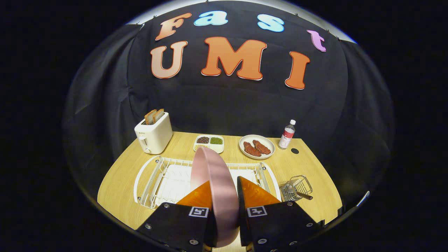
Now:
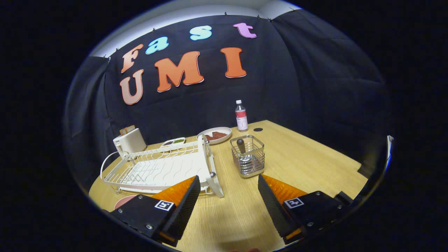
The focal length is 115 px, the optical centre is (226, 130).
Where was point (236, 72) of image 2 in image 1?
[296, 83]
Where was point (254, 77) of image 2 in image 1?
[309, 94]
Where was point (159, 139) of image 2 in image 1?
[187, 127]
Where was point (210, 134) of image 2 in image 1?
[251, 143]
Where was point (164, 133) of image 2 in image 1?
[196, 122]
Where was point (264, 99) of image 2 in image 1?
[306, 117]
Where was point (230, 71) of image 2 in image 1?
[290, 80]
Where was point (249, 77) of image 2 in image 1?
[305, 92]
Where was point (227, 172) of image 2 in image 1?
hidden
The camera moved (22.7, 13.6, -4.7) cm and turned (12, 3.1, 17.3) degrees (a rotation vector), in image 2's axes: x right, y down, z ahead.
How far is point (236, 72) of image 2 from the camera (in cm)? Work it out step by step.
Match in image 1: (296, 83)
Lens distortion: too large to triangulate
Depth by eye: about 68.4 cm
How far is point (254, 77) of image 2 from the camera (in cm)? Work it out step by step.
Match in image 1: (309, 94)
Lens distortion: too large to triangulate
Depth by eye: about 70.6 cm
